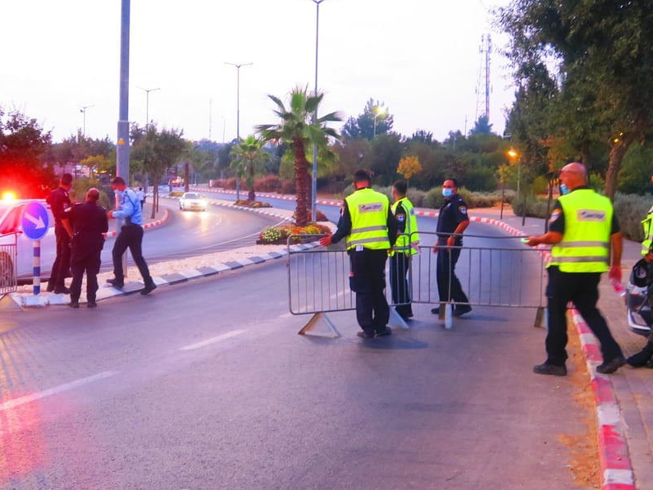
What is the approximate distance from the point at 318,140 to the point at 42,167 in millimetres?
12112

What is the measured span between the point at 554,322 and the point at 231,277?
36.3 feet

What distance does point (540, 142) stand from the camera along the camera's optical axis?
88.9 feet

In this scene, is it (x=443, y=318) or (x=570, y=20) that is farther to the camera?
(x=570, y=20)

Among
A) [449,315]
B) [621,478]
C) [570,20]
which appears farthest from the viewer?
[570,20]

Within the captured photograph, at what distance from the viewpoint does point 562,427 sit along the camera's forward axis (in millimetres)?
6717

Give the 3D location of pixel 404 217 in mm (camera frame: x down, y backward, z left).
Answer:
(-369, -11968, -1055)

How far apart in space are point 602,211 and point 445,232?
4238 millimetres

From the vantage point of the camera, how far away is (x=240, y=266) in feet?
69.7

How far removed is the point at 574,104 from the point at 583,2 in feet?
6.80

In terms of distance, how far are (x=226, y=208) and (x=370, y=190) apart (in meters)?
57.8

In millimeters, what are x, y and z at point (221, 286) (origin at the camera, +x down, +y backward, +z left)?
(807, -16592, 2032)

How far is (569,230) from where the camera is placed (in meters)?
8.06

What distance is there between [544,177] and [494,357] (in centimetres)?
3280

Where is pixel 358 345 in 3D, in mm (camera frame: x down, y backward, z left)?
(1158, -9970, -369)

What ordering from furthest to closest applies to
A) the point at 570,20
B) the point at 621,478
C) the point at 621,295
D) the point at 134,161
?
1. the point at 134,161
2. the point at 570,20
3. the point at 621,295
4. the point at 621,478

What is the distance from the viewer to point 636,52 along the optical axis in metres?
13.8

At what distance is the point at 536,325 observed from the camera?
38.6ft

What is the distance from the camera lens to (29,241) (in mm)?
15646

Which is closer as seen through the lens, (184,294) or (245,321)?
(245,321)

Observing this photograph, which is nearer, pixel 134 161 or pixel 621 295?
pixel 621 295

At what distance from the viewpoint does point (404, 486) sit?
5250 millimetres

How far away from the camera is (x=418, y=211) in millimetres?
60756
